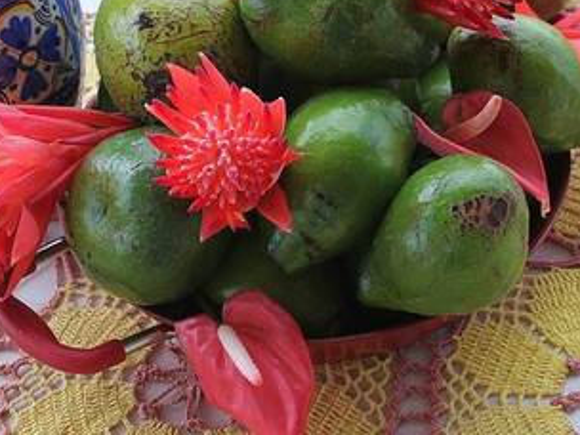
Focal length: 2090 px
The distance from the avocado bowl near (172, 313) to the green avocado near (332, 10) is 7.4 in.
